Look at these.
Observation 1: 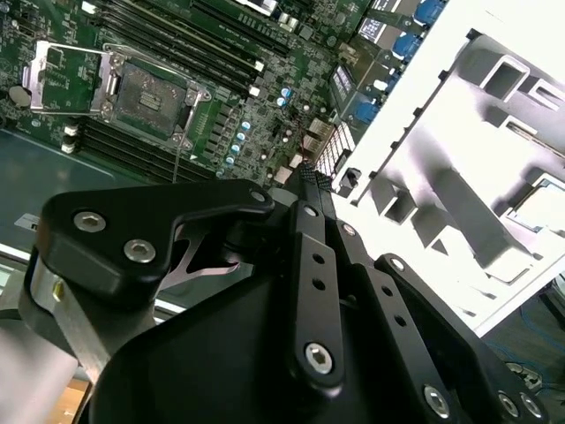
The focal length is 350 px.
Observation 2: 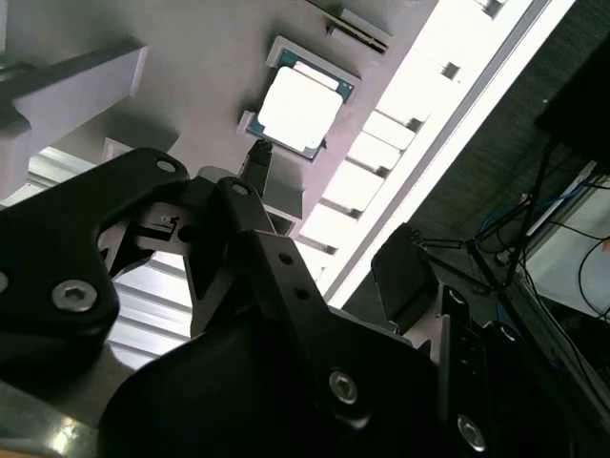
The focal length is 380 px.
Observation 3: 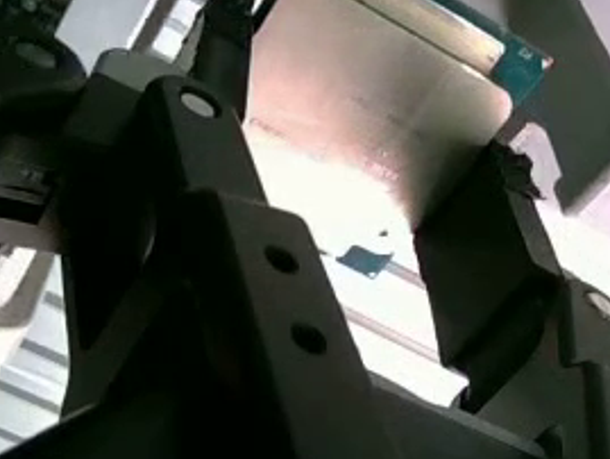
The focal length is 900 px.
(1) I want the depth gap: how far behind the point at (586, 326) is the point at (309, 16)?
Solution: 2.0 cm, approximately.
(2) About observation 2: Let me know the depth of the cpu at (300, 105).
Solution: The cpu at (300, 105) sits about 23.0 cm away.
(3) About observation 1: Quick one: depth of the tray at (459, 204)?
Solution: It's about 34.0 cm away.
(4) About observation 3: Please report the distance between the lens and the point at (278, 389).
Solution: Around 7.1 cm.
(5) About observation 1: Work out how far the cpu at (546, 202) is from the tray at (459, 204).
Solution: roughly 11.9 cm
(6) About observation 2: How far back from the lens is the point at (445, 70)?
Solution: About 24.1 cm from the camera.
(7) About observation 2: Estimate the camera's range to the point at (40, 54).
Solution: I'd say 22.8 cm.
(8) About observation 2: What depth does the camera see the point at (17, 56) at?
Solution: Around 23.0 cm.
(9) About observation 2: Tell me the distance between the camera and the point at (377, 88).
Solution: Looks like 23.9 cm.
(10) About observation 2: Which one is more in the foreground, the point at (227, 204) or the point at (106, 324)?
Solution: The point at (106, 324).
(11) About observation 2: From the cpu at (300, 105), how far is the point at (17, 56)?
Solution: About 17.7 cm, straight-line.
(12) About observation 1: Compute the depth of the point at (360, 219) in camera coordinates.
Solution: Its depth is about 42.0 cm.
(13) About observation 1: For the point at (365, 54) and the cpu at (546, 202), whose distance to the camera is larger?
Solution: It's the cpu at (546, 202).
